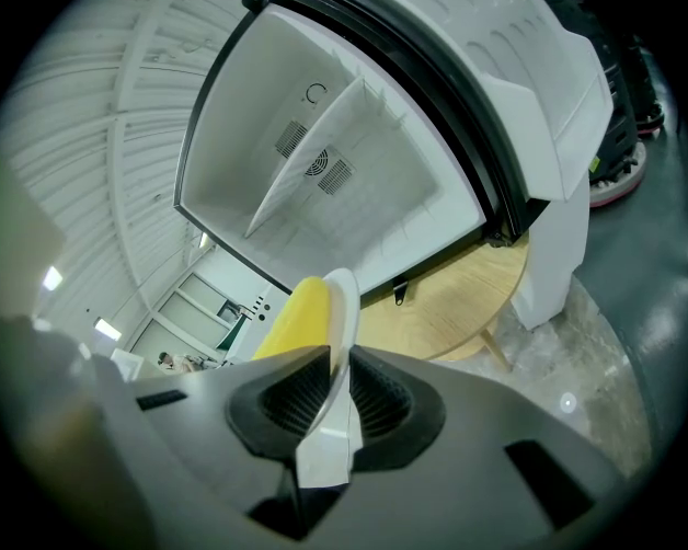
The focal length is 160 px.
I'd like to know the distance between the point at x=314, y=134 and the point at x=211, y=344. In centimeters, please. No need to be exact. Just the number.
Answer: 545
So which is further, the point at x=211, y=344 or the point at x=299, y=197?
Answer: point at x=211, y=344
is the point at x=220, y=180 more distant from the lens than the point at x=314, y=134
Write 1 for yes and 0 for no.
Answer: 1
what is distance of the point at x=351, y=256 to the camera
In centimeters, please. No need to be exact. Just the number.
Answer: 47
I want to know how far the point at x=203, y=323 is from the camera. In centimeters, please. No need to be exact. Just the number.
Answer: 375
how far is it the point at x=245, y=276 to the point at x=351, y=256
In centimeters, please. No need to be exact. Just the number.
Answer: 529
